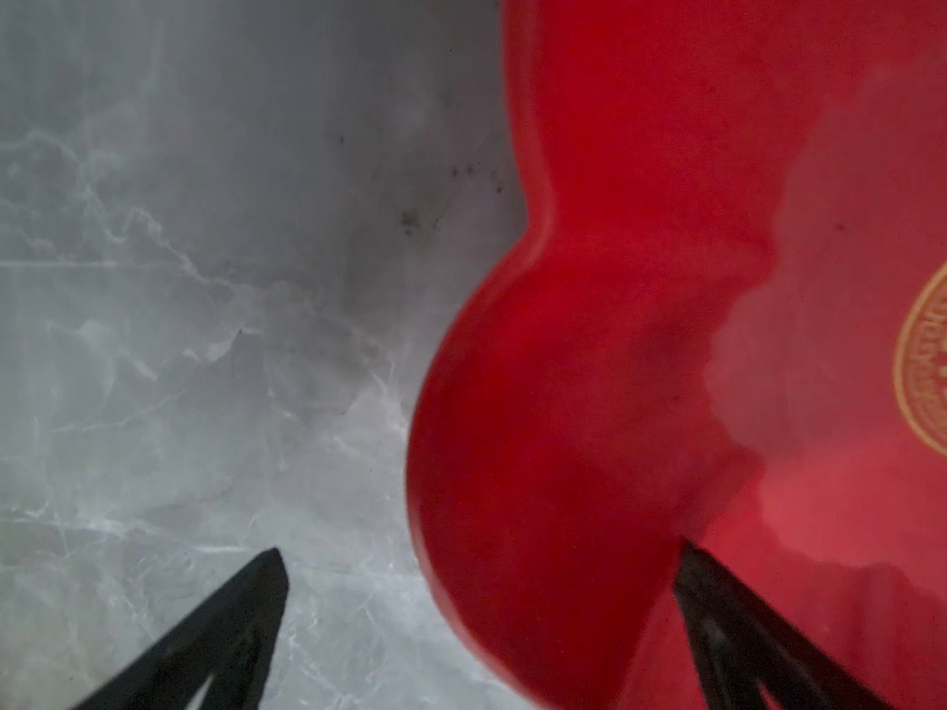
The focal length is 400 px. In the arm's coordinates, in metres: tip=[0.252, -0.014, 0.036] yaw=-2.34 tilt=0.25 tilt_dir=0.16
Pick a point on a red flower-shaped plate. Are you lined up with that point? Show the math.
Red flower-shaped plate: at (684, 308)
Spot straight below the gripper: (491, 496)
Gap right in the picture ≈ 0.045 m
Gap up in the picture ≈ 0.056 m
Picture right, in the arm's axes = (cos(yaw), sin(yaw)) = (cos(-2.34), sin(-2.34)) = (-0.696, -0.718)
Picture up, in the arm's axes = (-sin(yaw), cos(yaw)) = (0.718, -0.696)
Move = gap right * picture right + gap up * picture up = 0.045 * (-0.696, -0.718) + 0.056 * (0.718, -0.696) = (0.009, -0.071) m
Target = tip + move = (0.252, -0.014) + (0.009, -0.071) = (0.261, -0.085) m
Distance to move = sqrt(0.009^2 + (-0.071)^2) = 0.072 m
Lined up (within 0.02 m)? 0.072 >= 0.02, so no
